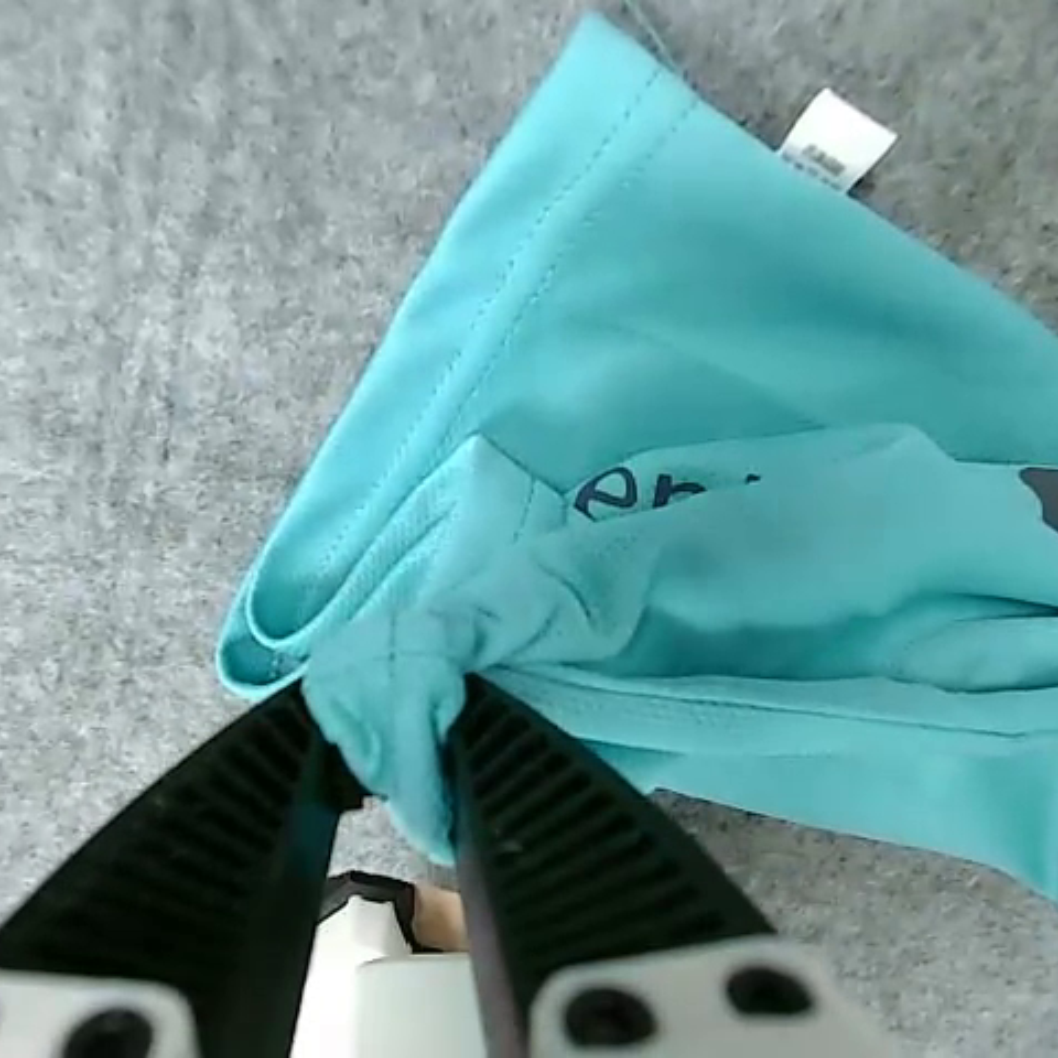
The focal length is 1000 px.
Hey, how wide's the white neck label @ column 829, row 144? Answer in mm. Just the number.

13

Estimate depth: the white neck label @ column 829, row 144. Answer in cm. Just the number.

14.4

